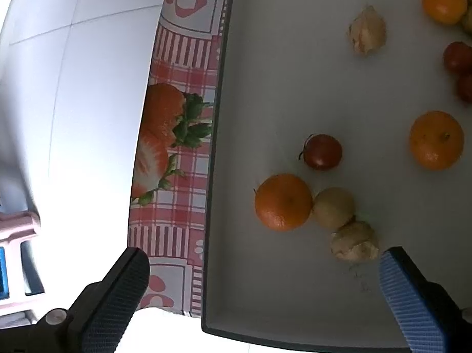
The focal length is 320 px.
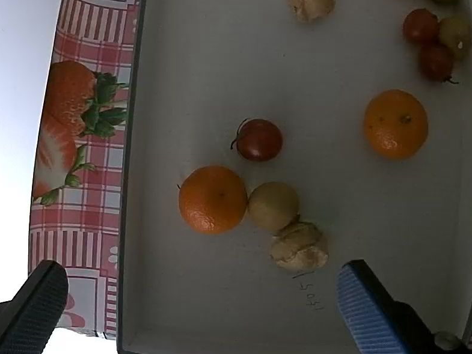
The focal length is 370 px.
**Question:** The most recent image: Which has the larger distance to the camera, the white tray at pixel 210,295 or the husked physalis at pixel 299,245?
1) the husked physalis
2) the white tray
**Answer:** 2) the white tray

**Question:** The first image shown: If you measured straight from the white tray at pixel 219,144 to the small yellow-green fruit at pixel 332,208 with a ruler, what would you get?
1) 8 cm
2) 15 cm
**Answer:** 1) 8 cm

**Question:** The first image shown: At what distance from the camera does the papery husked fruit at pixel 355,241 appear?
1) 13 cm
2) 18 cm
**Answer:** 2) 18 cm

